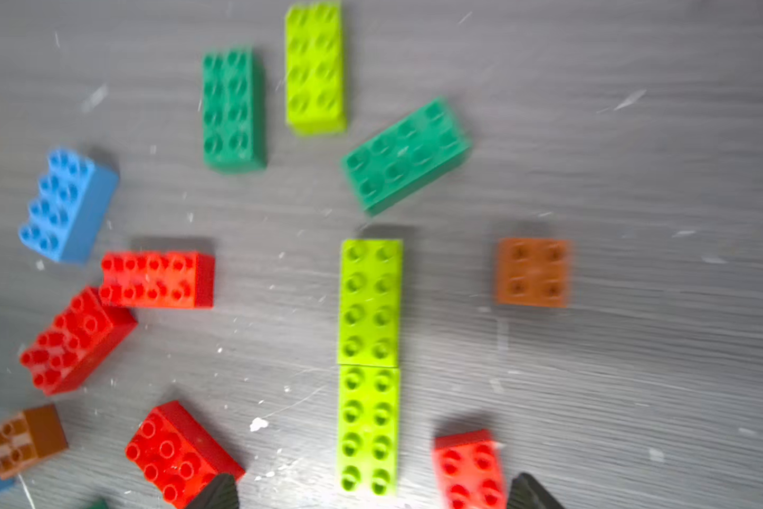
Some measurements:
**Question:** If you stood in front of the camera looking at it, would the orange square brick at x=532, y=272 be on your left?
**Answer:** yes

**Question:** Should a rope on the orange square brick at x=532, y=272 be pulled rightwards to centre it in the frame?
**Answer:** no

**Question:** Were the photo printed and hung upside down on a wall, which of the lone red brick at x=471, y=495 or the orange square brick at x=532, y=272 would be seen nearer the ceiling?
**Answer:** the lone red brick

